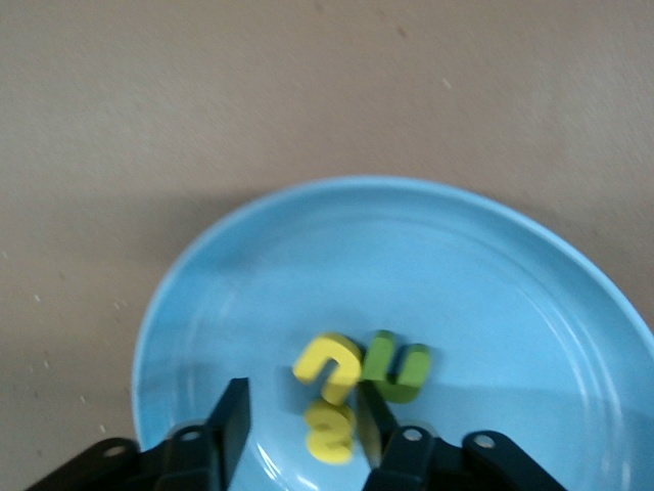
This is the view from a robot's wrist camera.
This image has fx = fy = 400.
Out of pixel x=213, y=332 and pixel x=497, y=107, the one further from the camera is pixel x=213, y=332.
The direct distance between the blue plate near x=459, y=266 and pixel x=115, y=50 works out to 16.5 cm.
Comparing pixel x=115, y=50 with the blue plate near x=459, y=266, the object at greater depth is pixel x=115, y=50.
